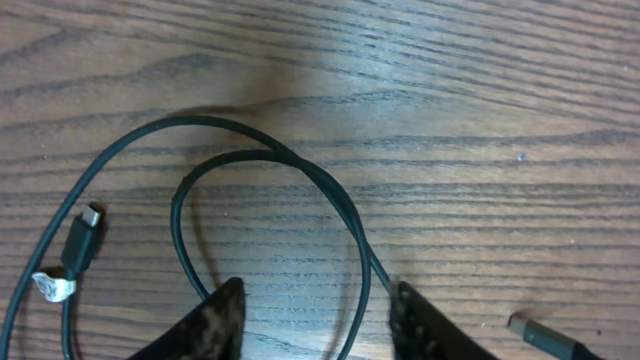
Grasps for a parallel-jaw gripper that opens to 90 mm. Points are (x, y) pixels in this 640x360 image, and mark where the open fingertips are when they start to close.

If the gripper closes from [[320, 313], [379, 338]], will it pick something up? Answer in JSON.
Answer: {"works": true}

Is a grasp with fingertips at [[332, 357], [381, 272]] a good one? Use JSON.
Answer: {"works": true}

